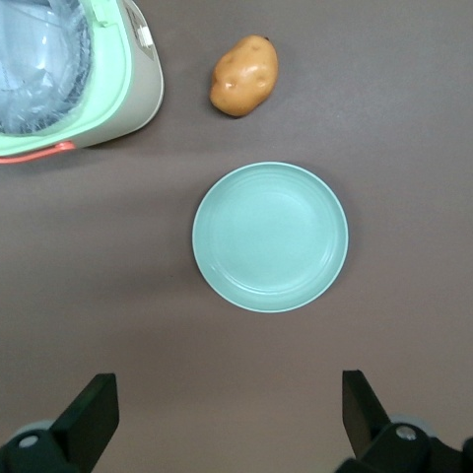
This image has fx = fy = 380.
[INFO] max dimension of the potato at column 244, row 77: 9 centimeters
